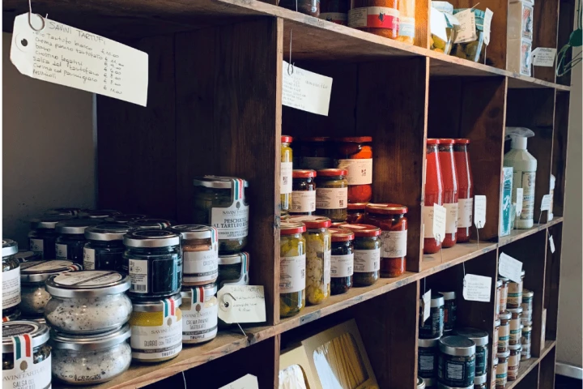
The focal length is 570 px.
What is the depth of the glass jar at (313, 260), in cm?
122.9
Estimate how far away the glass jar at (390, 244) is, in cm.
149.6
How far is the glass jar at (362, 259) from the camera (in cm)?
139.2
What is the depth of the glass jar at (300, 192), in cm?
131.5
